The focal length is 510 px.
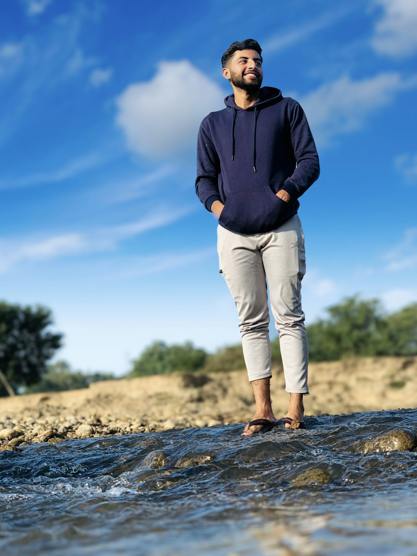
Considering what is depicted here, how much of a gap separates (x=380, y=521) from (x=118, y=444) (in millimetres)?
2703

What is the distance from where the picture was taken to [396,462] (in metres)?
2.49

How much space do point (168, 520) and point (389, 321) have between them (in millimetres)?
39558

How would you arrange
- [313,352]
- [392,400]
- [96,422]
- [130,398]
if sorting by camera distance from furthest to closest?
[313,352] > [392,400] > [130,398] > [96,422]

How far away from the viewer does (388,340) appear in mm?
35469

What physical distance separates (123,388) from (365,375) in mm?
9938

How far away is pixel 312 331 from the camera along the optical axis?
3716 cm

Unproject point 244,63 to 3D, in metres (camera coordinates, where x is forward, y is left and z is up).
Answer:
(3.68, -0.26, 1.55)

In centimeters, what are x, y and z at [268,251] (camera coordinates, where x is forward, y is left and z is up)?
(360, -42, 19)

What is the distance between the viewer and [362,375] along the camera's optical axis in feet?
68.8

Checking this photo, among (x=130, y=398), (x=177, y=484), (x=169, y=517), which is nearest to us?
(x=169, y=517)

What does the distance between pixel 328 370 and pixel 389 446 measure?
62.1 feet

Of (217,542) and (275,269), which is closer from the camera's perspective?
(217,542)

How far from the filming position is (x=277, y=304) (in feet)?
11.8

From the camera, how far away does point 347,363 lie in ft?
69.6

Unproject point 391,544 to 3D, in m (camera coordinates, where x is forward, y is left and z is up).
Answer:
(1.36, -0.49, -0.71)

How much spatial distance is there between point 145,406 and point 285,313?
12046 mm

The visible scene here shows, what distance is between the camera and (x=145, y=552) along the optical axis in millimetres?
1436

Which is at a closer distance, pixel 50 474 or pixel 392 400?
pixel 50 474

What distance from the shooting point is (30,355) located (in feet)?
100

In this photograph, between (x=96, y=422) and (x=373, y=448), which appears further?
(x=96, y=422)

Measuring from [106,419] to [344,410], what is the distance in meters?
13.1

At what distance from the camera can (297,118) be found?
146 inches
